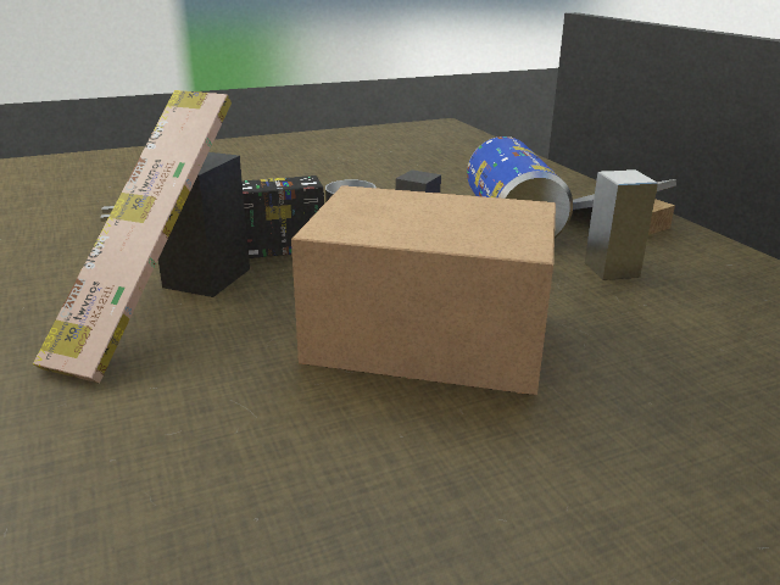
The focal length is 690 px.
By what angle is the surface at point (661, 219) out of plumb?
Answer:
About 0 deg
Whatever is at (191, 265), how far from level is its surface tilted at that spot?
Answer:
About 90 deg
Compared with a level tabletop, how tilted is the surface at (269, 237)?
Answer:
About 90 deg
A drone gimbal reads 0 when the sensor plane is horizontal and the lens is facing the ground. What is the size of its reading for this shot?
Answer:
About 63 deg
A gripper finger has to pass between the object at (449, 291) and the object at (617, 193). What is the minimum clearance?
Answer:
About 3.2 in
